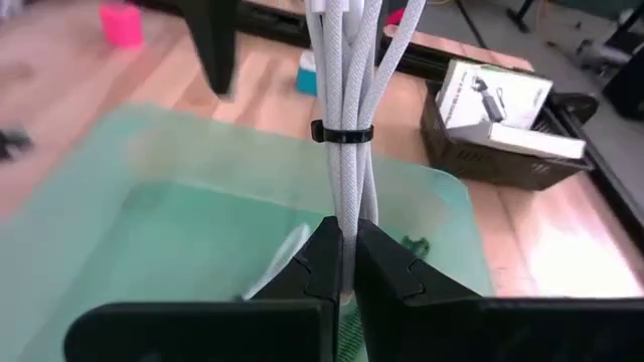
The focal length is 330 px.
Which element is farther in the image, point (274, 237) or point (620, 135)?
point (620, 135)

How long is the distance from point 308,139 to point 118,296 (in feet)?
0.696

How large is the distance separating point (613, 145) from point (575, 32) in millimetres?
2120

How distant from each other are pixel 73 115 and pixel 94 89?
1.68 inches

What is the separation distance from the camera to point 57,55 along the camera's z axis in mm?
351

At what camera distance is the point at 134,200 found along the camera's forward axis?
0.821ft

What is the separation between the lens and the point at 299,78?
15.35 inches

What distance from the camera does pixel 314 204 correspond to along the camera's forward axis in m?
0.278

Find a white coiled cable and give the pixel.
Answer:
[343,91]

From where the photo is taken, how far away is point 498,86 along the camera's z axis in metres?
0.359

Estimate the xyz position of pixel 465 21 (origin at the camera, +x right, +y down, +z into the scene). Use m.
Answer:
(1.471, -1.587, 3.304)

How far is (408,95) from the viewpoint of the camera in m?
0.448

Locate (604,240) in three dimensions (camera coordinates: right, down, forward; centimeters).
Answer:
(28.6, 6.3, 32.8)

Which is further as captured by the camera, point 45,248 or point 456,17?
point 456,17

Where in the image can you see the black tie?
(342, 133)

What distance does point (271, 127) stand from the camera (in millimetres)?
344

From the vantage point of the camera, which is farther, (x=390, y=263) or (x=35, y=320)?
(x=35, y=320)

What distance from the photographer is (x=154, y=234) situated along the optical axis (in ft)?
0.773

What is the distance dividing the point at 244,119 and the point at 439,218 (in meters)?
0.215
